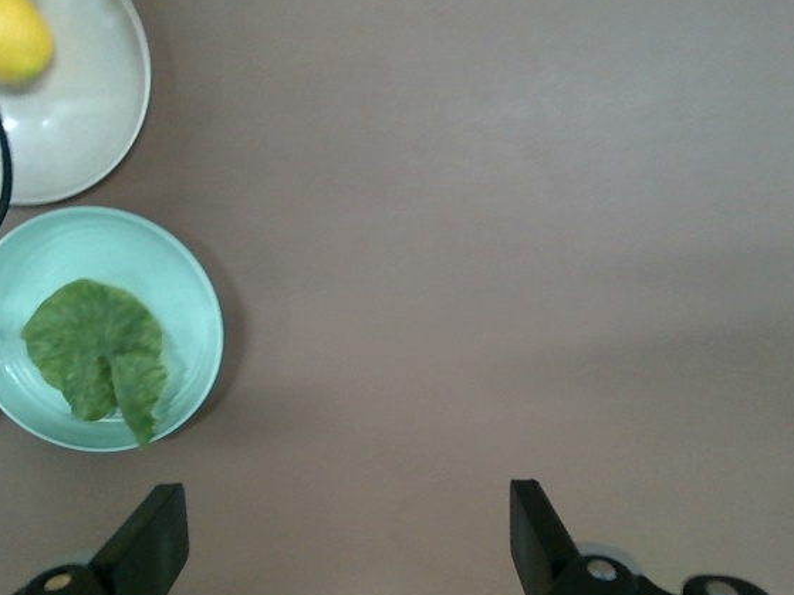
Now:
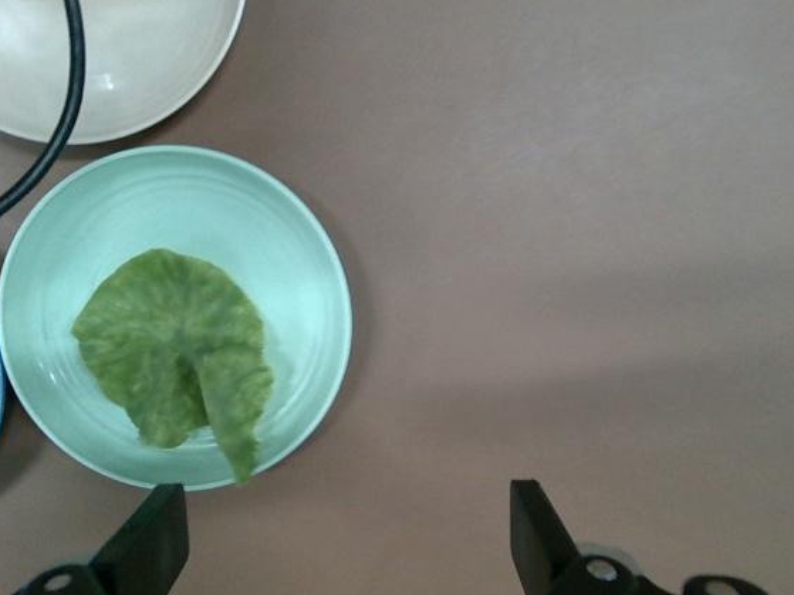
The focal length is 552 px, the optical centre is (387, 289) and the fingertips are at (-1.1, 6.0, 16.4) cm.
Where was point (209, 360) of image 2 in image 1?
[120, 359]
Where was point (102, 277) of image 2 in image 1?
[44, 297]
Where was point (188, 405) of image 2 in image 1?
[106, 390]
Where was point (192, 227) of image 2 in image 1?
[111, 262]
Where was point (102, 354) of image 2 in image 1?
[44, 352]
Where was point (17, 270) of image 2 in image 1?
out of view
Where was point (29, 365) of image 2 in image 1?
out of view
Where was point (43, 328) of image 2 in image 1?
[0, 332]
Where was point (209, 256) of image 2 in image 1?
[124, 283]
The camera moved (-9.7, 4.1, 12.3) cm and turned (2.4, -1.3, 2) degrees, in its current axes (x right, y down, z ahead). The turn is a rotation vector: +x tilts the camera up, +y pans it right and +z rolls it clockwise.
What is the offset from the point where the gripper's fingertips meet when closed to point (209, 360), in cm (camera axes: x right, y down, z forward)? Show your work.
Same point in image 1: (120, 359)
Lens distortion: small
Without the rotation = (120, 359) rotated by (-2.4, 1.3, -2) degrees = (137, 391)
Disparity in x = 137 - 209 = -72 px
Pixels from centre = 137 - 387 = -250 px
Depth = (focal length × move right - pixels from centre × move ahead) / disparity = (552 × (-9.7) - (-250) × 12.3) / (-72) = (-5354.4 - (-3075)) / (-72) = -2279.4 / (-72) = 31.7 cm
Right of the camera = (x - centre x) × depth / focal length = (209 - 387) × 31.7 / 552 = -10.2 cm
Down from the camera = (y - centre y) × depth / focal length = (360 - 289) × 31.7 / 552 = 4.1 cm
Offset = (right, down, depth) - fingertips = (-10.2, 4.1, 31.7) - (-1.1, 6.0, 16.4) = (-9.1, -1.9, 15.3) cm
Is that point where the fingertips would close? no
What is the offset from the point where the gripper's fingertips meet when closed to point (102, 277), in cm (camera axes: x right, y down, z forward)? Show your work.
Same point in image 1: (44, 297)
Lens distortion: small
Without the rotation = (44, 297) rotated by (-2.4, 1.3, -2) degrees = (61, 332)
Disparity in y = 332 - 277 = 55 px
Pixels from centre = 332 - 289 = 43 px
Depth = (focal length × move down - pixels from centre × move ahead) / disparity = (552 × 4.1 - 43 × 12.3) / 55 = (2263.2 - 528.9) / 55 = 1734.3 / 55 = 31.5 cm
Right of the camera = (x - centre x) × depth / focal length = (102 - 387) × 31.5 / 552 = -16.3 cm
Down from the camera = (y - centre y) × depth / focal length = (277 - 289) × 31.5 / 552 = -0.7 cm
Offset = (right, down, depth) - fingertips = (-16.3, -0.7, 31.5) - (-1.1, 6.0, 16.4) = (-15.2, -6.7, 15.1) cm
Is that point where the fingertips would close? no
